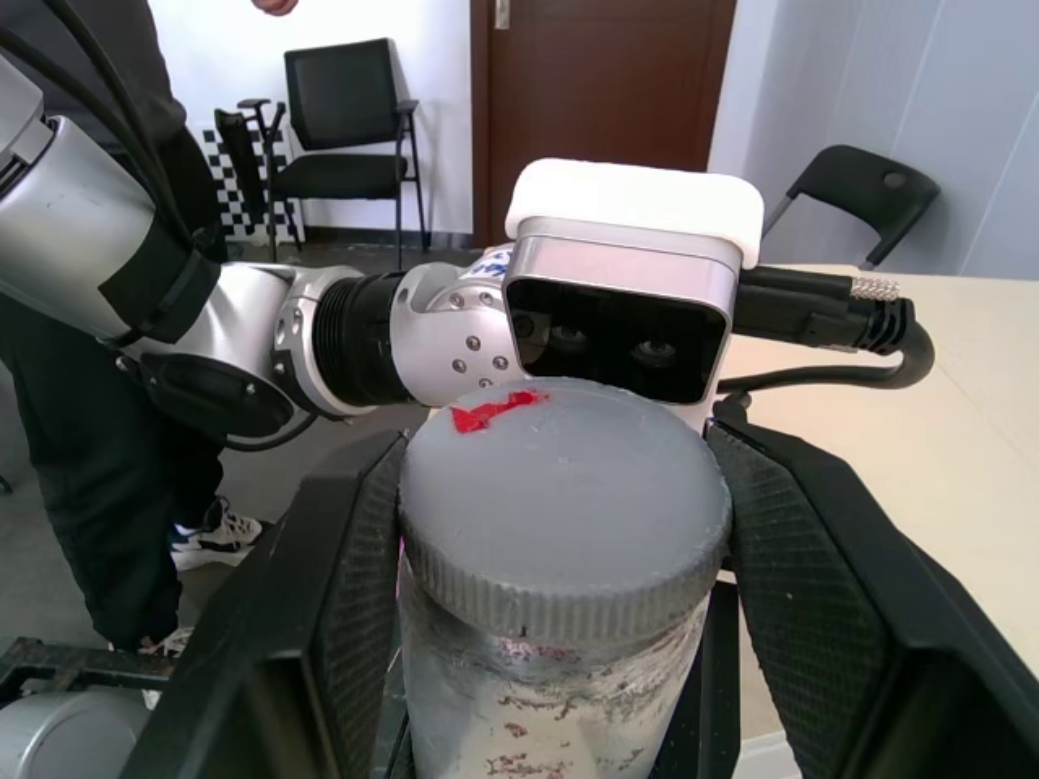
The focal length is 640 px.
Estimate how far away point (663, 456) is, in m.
0.095
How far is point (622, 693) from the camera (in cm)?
8.6
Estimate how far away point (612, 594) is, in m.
0.075
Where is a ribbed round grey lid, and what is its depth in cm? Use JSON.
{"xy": [564, 503], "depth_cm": 8.7}
